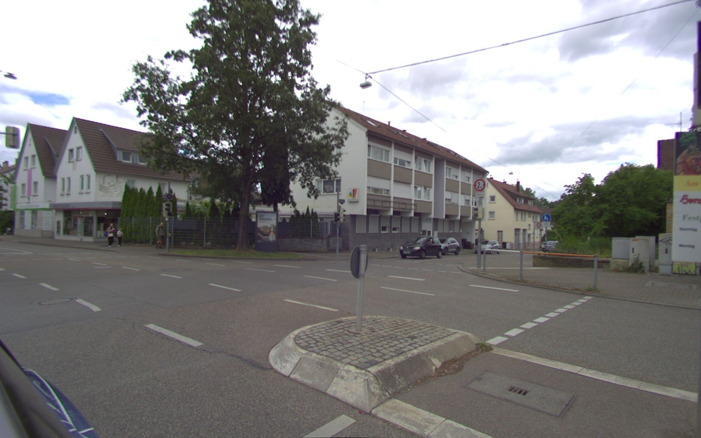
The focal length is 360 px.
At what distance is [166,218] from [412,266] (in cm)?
1811

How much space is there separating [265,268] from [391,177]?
20611mm

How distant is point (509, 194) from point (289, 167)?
2091 inches

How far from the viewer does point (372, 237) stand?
109 feet

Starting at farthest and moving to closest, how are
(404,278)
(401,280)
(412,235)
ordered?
(412,235) → (404,278) → (401,280)

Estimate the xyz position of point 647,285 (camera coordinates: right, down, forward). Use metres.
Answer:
(8.90, 1.93, 10.71)

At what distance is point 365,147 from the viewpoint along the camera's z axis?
98.3ft

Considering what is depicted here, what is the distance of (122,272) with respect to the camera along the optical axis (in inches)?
481

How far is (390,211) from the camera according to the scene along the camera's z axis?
33080mm

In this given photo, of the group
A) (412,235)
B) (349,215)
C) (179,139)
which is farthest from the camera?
(412,235)

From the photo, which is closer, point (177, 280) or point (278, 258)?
point (177, 280)

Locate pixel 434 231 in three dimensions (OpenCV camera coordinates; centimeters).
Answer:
(1048, 154, 4268)

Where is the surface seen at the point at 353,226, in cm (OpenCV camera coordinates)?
(72, 74, 3122)

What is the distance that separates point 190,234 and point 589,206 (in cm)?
2666

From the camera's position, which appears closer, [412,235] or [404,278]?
[404,278]

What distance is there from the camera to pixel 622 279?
12.0 meters

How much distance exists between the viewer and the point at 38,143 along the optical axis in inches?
1628

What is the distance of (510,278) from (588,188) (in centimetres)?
1405

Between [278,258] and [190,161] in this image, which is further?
[190,161]

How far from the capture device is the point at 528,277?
1302cm

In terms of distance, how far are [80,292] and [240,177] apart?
15.2 metres

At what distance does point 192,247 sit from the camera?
2631 centimetres

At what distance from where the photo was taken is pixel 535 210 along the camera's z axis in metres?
69.4
